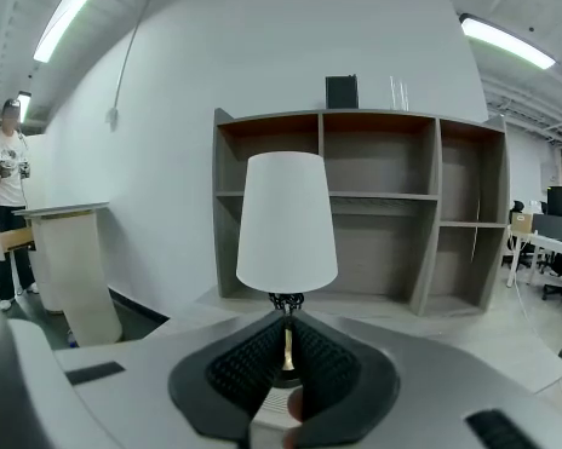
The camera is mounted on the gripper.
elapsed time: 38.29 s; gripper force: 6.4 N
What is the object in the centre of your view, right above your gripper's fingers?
It is a lamp with a white shade.
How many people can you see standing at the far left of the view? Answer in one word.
One
distance camera the surface at (x=190, y=63)
Approximately 64.1cm.
What's the depth of the surface at (x=442, y=247) in this frame?
Somewhere near 49.2cm.
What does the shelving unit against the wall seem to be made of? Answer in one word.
Wood
Under 29cm from the camera, the surface at (x=262, y=145)? (yes/no)
no
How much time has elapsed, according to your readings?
The elapsed time is 38.29 s.
Depth estimate for the lamp at (x=287, y=222), please.
Looks like 21.4cm.
